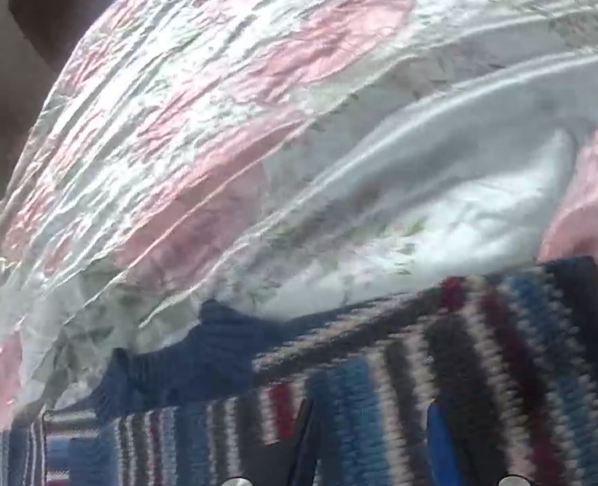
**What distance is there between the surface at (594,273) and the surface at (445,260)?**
About 70 mm.

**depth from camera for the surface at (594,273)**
Estimated at 116 mm.

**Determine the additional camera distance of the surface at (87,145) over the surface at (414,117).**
It's 471 mm farther away.

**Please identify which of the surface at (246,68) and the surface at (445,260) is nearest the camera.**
That's the surface at (445,260).

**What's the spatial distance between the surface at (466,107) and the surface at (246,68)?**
Close to 324 mm.

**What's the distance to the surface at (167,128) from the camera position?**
It's roughly 502 mm from the lens.

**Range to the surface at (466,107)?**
Looks like 197 mm.

